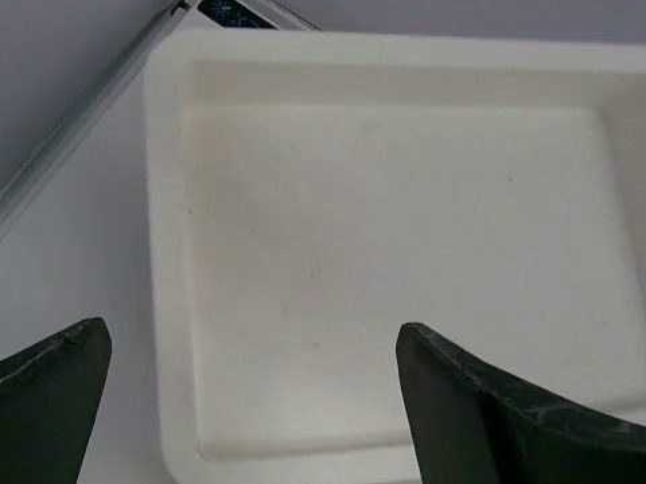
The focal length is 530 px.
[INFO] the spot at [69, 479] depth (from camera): 11.5 centimeters
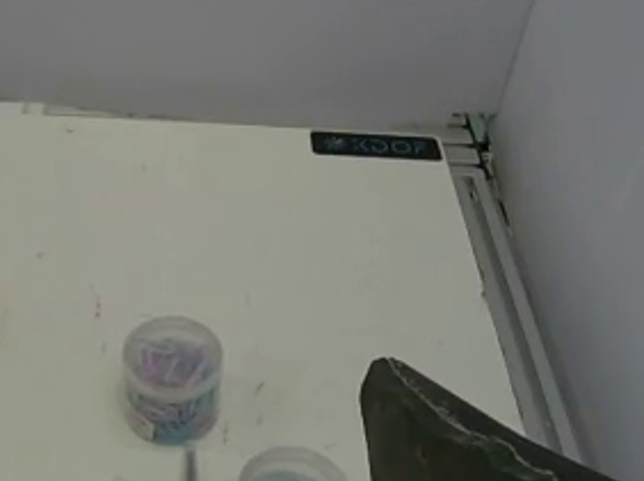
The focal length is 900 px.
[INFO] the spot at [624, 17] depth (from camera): 62.8 centimeters
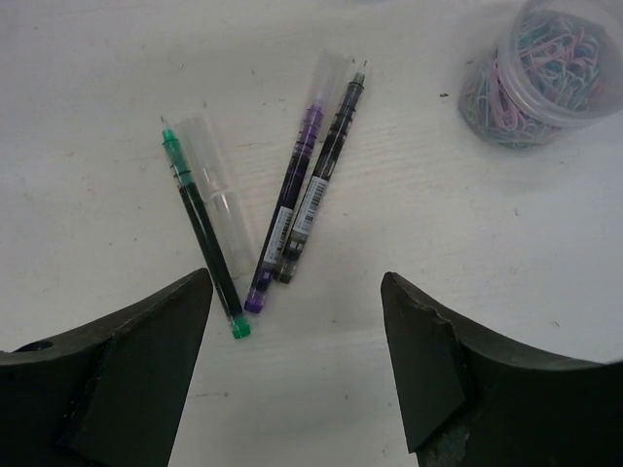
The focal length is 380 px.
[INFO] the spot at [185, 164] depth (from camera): 20.1 centimeters
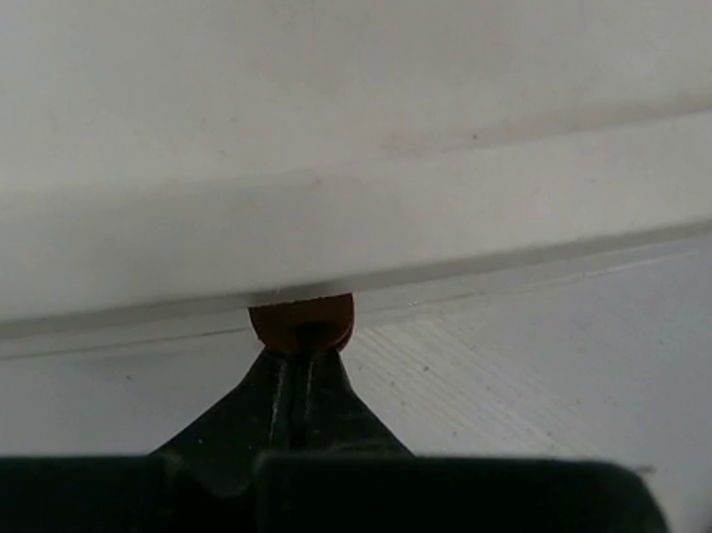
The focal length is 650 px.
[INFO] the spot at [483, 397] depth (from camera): 33.5 centimeters
